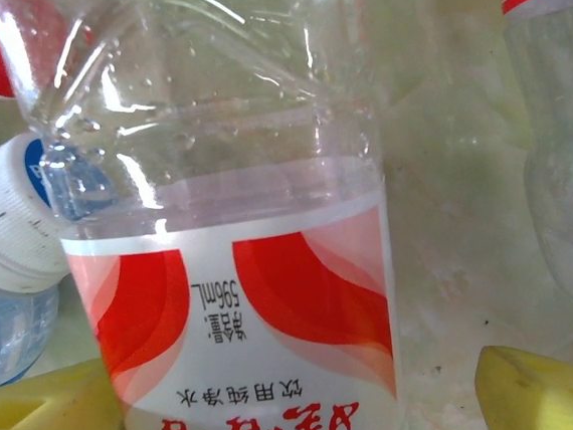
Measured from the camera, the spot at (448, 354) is 5 inches away.
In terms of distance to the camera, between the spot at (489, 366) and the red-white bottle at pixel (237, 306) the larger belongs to the spot at (489, 366).
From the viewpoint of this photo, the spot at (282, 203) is 2 inches away.
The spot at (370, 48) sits 4 inches from the camera.
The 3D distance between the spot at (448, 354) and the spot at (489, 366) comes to 2 inches.
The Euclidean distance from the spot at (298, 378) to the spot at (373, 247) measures 1 inch.
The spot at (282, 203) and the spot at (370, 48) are 3 inches apart.
